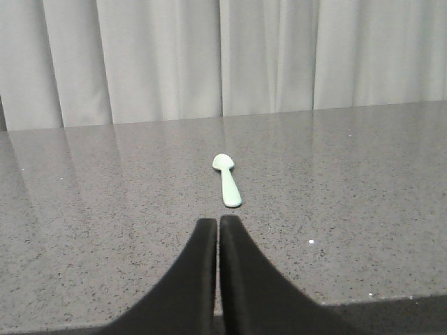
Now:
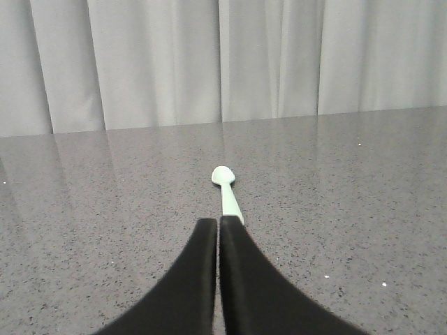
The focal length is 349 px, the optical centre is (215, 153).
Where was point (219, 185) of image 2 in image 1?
[219, 171]
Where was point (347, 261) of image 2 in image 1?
[330, 230]
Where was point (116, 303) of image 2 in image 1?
[131, 262]
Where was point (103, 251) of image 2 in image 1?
[117, 224]
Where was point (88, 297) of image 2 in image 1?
[106, 258]
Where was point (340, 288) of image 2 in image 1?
[322, 250]
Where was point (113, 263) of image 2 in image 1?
[127, 232]
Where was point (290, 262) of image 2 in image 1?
[280, 231]
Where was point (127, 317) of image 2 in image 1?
on the gripper
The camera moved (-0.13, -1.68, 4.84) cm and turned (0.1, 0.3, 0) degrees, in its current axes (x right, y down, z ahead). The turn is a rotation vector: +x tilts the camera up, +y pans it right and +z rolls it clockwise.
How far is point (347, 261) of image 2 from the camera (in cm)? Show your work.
Same point in image 1: (330, 230)
Lens distortion: small
Corrected for the turn = (330, 230) rotated by (-0.1, -0.3, 0) degrees = (328, 231)
Shift in y = 231 − 261 = -30 px
Pixels from centre = 231 − 153 = 78 px
Depth = (focal length × move down − pixels from centre × move ahead) / shift = (349 × (-1.68) − 78 × 4.84) / (-30) = (-586.32 − 377.52) / (-30) = -963.84 / (-30) = 32.1 cm
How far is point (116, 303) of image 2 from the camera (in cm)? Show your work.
Same point in image 1: (131, 262)
Lens distortion: small
Corrected for the turn = (131, 262) rotated by (-0.1, -0.3, 0) degrees = (129, 263)
Shift in y = 263 − 303 = -40 px
Pixels from centre = 263 − 153 = 110 px
Depth = (focal length × move down − pixels from centre × move ahead) / shift = (349 × (-1.68) − 110 × 4.84) / (-40) = (-586.32 − 532.4) / (-40) = -1118.72 / (-40) = 28.0 cm
